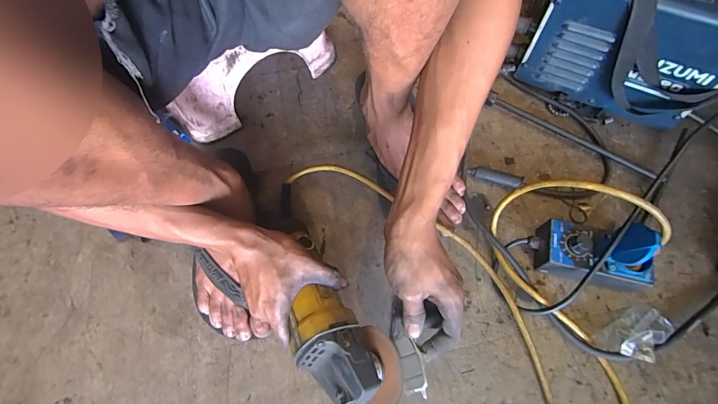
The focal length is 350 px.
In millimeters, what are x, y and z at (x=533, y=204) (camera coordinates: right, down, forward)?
(248, 4, 497)

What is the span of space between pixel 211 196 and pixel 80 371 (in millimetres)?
289

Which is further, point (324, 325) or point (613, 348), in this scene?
point (613, 348)

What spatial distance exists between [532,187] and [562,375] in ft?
0.731

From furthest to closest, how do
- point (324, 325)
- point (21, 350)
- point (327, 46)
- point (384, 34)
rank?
point (327, 46), point (21, 350), point (324, 325), point (384, 34)

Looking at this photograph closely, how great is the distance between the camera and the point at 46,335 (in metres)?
0.450

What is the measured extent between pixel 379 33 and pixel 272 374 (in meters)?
0.388

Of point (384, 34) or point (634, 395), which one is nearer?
point (384, 34)

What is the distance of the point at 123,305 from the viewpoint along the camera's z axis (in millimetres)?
461

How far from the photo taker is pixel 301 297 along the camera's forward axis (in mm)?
368

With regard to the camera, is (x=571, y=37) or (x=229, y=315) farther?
(x=571, y=37)

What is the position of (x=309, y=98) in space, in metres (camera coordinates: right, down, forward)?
(-0.084, -0.176, 0.592)

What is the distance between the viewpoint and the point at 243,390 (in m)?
0.414

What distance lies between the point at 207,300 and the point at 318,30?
1.119 feet

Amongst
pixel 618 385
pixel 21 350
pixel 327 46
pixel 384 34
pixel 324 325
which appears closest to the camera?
pixel 384 34

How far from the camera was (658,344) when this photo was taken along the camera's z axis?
1.320ft

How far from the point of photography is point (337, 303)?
370 millimetres

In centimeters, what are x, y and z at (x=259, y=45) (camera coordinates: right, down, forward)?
(-12.7, -19.9, 44.5)

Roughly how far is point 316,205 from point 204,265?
0.168 metres

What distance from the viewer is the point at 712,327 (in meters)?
0.420

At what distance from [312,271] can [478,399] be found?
0.802ft

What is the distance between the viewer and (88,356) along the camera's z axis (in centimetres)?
43.7

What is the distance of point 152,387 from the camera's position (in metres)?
0.420
